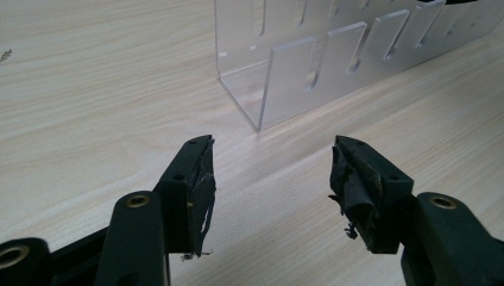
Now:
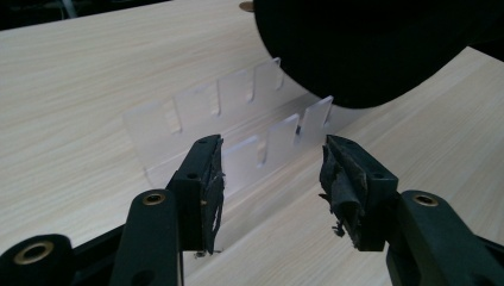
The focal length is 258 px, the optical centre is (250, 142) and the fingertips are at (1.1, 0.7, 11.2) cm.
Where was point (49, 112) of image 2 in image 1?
[119, 17]
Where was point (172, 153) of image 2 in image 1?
[254, 58]
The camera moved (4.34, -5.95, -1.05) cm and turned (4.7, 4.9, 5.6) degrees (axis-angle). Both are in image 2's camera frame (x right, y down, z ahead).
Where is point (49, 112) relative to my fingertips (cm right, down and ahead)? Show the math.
Match in image 1: (119, 17)
Lens distortion: small
Corrected for the turn = (119, 17) rotated by (-4.7, -4.9, -5.6) degrees = (84, 51)
Shift in y = 51 - 112 = -61 px
Pixels from centre = 51 - 142 = -91 px
Depth = (focal length × move down - pixels from centre × move ahead) / shift = (258 × (-5.95) - (-91) × (-1.05)) / (-61) = (-1535.1 - 95.55) / (-61) = -1630.65 / (-61) = 26.7 cm
Right of the camera ≈ -21.0 cm
Down from the camera ≈ -3.1 cm
From the fingertips = (right, down, depth) - fingertips = (-21.0, -3.1, 26.7) - (1.1, 0.7, 11.2) = (-22.1, -3.8, 15.5) cm
Between the fingers? no
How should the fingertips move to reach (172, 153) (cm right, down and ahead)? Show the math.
Match in image 1: (254, 58)
Lens distortion: small
Corrected for the turn = (254, 58) rotated by (-4.7, -4.9, -5.6) degrees = (225, 82)
Shift in y = 82 - 153 = -71 px
Pixels from centre = 82 - 142 = -60 px
Depth = (focal length × move down - pixels from centre × move ahead) / shift = (258 × (-5.95) - (-60) × (-1.05)) / (-71) = (-1535.1 - 63) / (-71) = -1598.1 / (-71) = 22.5 cm
Right of the camera = (x - centre x) × depth / focal length = (172 - 250) × 22.5 / 258 = -6.8 cm
Down from the camera = (y - centre y) × depth / focal length = (153 - 142) × 22.5 / 258 = 1.0 cm
From the fingertips = (right, down, depth) - fingertips = (-6.8, 1.0, 22.5) - (1.1, 0.7, 11.2) = (-7.9, 0.3, 11.3) cm
Between the fingers? no
